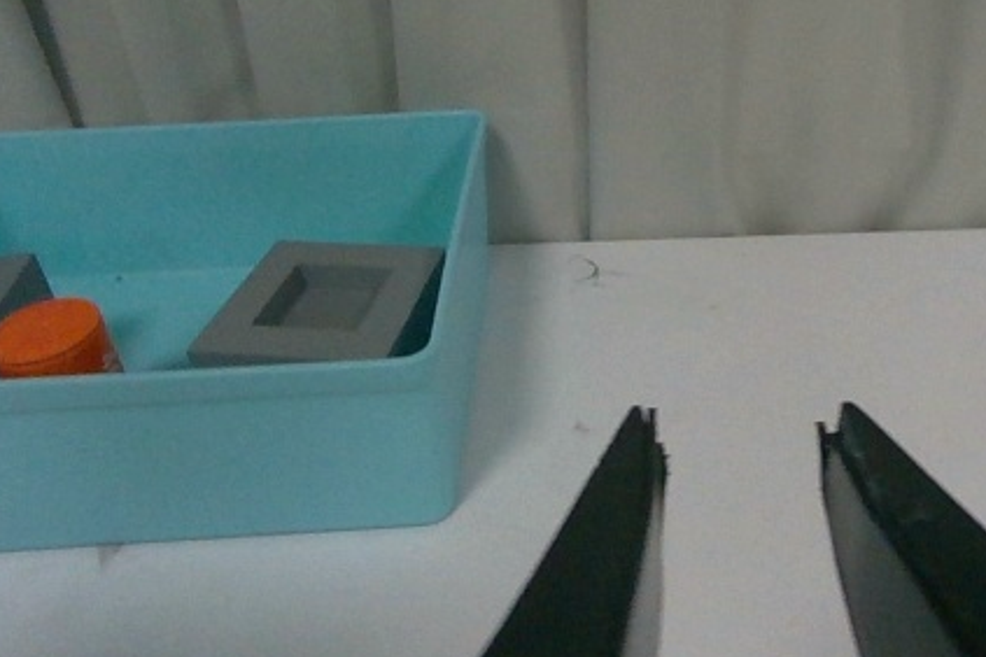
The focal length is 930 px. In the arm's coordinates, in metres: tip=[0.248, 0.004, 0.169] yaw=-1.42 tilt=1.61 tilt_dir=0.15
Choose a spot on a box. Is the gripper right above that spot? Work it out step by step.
Box: at (182, 453)
Where the gripper would land: below the picture
Gap right in the picture ~ -0.197 m
Gap up in the picture ~ 0.211 m
Picture right, in the arm's axes = (cos(yaw), sin(yaw)) = (cos(-1.42), sin(-1.42)) = (0.150, -0.989)
Picture up, in the arm's axes = (-sin(yaw), cos(yaw)) = (0.989, 0.150)
Move = gap right * picture right + gap up * picture up = -0.197 * (0.150, -0.989) + 0.211 * (0.989, 0.150) = (0.179, 0.226) m
New position = tip + move = (0.248, 0.004) + (0.179, 0.226) = (0.427, 0.230) m
Length of the move = sqrt(0.179**2 + 0.226**2) = 0.288 m
Lined up (within 0.02 m)? 0.288 >= 0.02, so no
